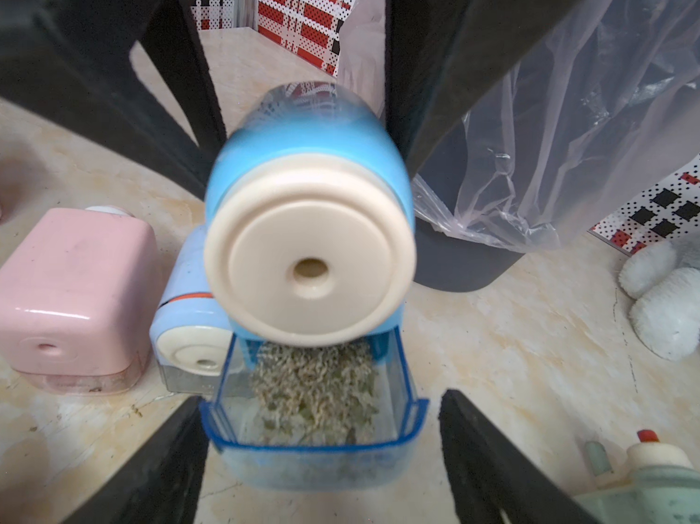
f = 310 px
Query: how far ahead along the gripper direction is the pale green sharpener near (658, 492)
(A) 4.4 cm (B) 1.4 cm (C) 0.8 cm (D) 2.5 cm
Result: D
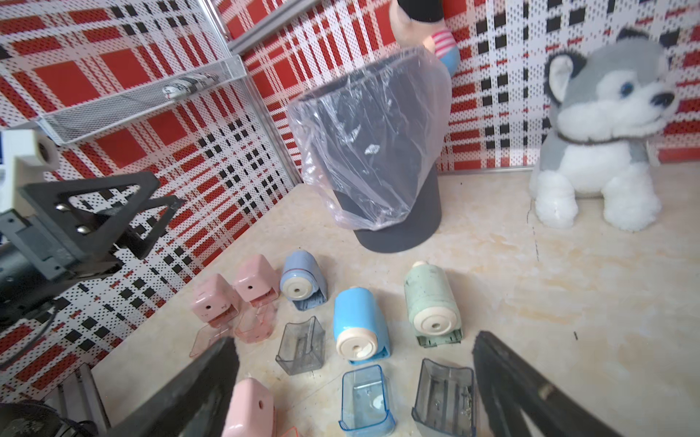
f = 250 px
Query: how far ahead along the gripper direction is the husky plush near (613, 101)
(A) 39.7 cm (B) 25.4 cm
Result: B
